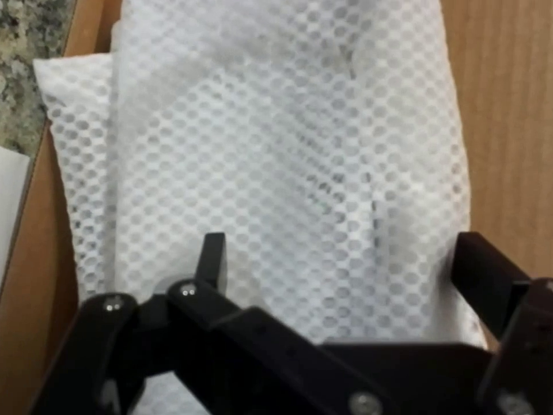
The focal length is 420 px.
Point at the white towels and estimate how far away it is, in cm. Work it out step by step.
Pixel: (284, 144)
Endpoints: (61, 172), (467, 172)
Apparent size = 467 - 61 = 406 px
Actual size ≈ 15.9 cm
Distance = focal length × actual size / apparent size = 420 × 15.9 / 406 = 16.4 cm
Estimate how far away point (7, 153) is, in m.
0.165
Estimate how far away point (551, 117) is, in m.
0.175
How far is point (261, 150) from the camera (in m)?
0.163
